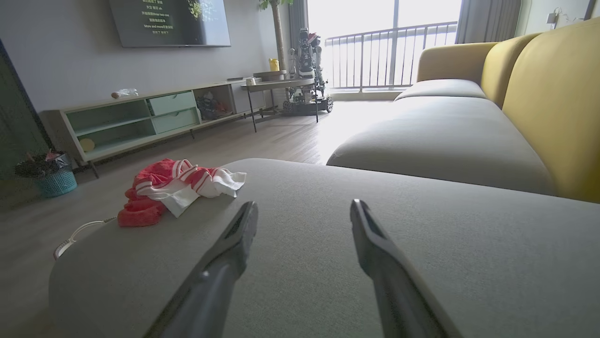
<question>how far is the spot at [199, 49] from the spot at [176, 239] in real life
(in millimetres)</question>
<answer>Approximately 2634 millimetres.</answer>
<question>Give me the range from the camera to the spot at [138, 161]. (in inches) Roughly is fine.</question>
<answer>Around 74 inches.</answer>
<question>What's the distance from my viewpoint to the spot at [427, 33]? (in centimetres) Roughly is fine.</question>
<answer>Depth: 288 centimetres.</answer>
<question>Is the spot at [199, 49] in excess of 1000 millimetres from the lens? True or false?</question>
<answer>True.</answer>
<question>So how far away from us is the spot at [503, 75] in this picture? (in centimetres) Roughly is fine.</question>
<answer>Somewhere near 121 centimetres.</answer>
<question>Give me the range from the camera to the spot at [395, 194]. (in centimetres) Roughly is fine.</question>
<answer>Approximately 37 centimetres.</answer>
